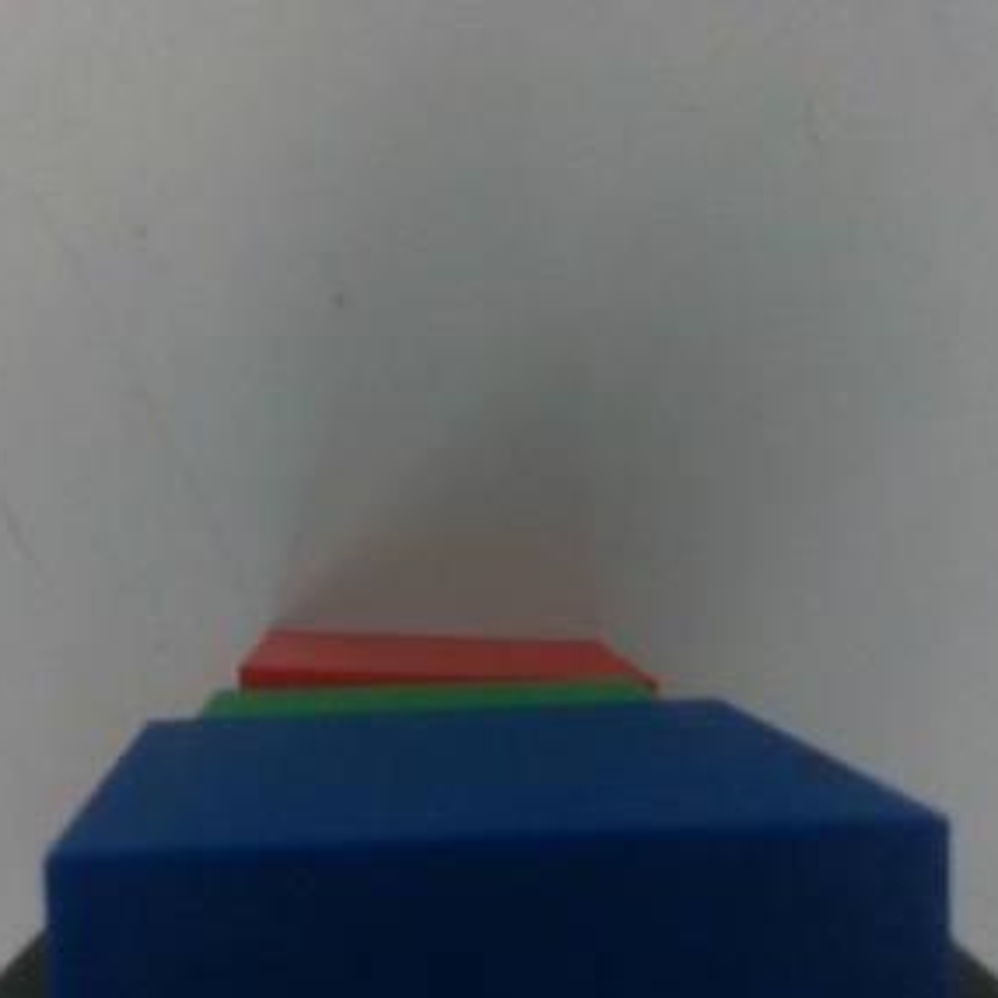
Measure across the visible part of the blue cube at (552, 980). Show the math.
Real size ≈ 5.6 cm
Opposite edges: (50, 980), (950, 980)
Size in pixels = 950 - 50 = 900 px
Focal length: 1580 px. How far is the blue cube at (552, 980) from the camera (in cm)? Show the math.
Distance = focal length × real size / size in pixels = 1580 × 5.6 / 900 = 9.8 cm
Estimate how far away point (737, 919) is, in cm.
9.7
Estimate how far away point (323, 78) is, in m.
0.23
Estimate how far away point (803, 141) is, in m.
0.23
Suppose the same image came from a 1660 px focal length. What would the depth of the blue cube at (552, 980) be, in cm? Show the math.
Distance = focal length × real size / size in pixels = 1660 × 5.6 / 900 = 10.3 cm
